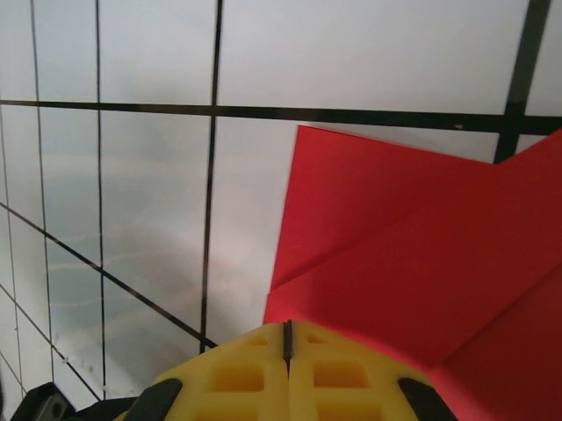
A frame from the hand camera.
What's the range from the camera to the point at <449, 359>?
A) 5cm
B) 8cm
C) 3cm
B) 8cm
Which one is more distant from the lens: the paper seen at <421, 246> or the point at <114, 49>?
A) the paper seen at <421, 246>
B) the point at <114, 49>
B) the point at <114, 49>
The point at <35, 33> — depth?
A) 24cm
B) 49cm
A) 24cm
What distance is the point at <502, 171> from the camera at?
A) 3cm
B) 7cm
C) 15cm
B) 7cm
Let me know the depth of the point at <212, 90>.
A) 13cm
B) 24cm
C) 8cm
A) 13cm
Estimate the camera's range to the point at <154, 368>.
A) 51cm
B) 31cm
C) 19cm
C) 19cm
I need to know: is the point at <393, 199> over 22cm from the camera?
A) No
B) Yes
A) No
